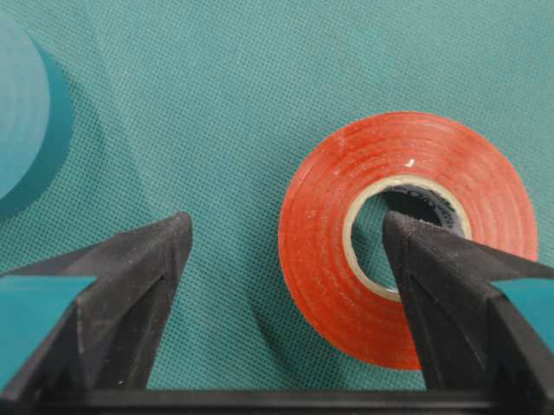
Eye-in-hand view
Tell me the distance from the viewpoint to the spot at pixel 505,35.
18.8 centimetres

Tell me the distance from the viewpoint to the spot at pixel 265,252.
17.9 centimetres

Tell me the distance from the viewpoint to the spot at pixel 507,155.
18.2 centimetres

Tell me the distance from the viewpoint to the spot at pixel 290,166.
18.3 centimetres

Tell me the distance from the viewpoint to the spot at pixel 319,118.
18.5 centimetres

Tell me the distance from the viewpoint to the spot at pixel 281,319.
17.6 centimetres

